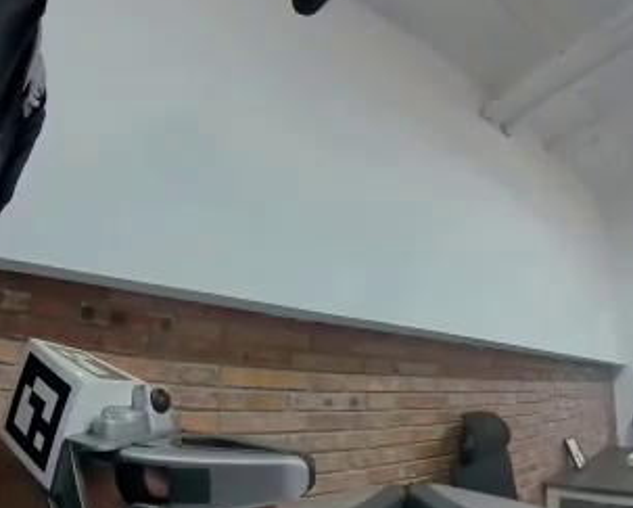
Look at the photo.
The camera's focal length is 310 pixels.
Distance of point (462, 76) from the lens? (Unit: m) 1.73m
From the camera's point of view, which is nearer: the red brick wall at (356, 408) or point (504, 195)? The red brick wall at (356, 408)
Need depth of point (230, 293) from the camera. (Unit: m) 0.73m
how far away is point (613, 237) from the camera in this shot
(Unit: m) 2.10m
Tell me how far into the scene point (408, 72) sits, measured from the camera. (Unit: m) 1.44m
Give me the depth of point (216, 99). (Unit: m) 0.92m
